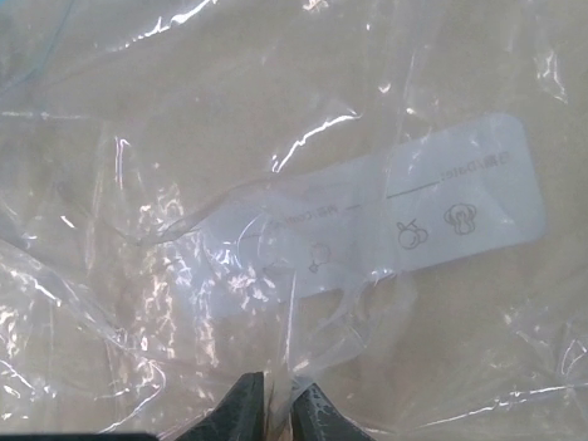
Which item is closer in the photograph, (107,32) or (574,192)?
(574,192)

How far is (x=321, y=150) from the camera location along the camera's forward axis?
0.19 meters

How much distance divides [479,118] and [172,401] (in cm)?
14.4

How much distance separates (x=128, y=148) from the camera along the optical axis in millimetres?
197

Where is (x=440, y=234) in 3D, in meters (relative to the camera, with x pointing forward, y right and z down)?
(0.182, 0.048, 0.005)

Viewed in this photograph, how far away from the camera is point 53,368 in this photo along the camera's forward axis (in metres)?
0.20

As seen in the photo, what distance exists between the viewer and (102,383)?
0.20m

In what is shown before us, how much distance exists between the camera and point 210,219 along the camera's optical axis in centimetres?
19.2

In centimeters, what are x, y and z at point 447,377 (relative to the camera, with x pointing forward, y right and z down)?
(18.0, 5.1, 5.2)

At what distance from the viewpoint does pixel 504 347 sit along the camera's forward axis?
17.9cm

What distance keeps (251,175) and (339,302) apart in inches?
2.09

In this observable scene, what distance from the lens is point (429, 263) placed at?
182mm

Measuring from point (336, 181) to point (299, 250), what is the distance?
0.03 m

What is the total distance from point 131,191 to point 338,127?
0.08 metres

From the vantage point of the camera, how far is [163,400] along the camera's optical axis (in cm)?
19.1

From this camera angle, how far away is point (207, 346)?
190 millimetres

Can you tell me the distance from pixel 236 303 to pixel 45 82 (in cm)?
10.9

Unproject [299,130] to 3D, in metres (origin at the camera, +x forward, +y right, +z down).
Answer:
(0.190, 0.002, -0.031)
